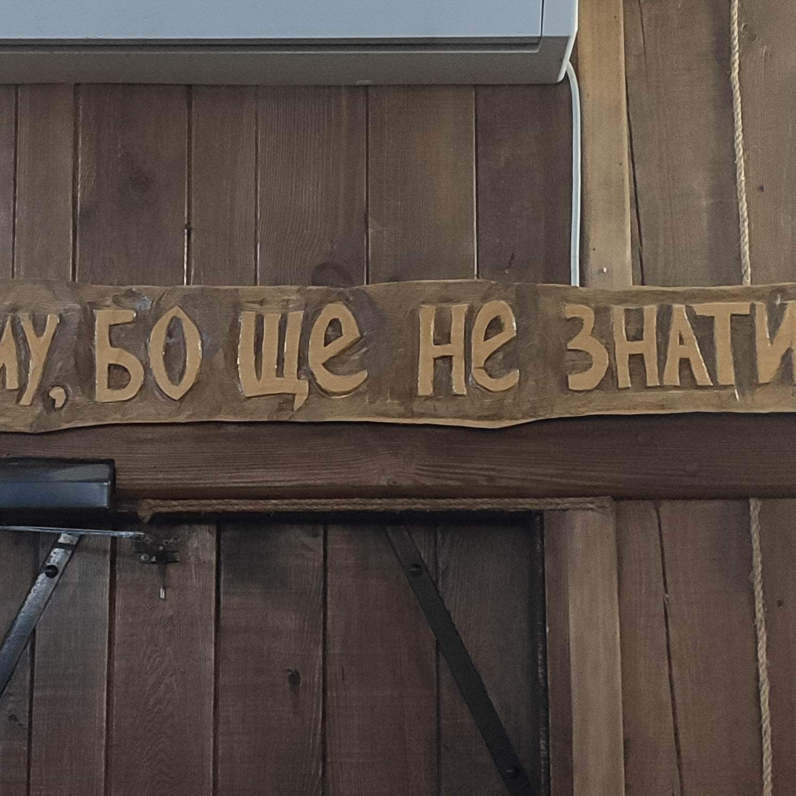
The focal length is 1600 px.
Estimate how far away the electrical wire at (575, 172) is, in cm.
219.6
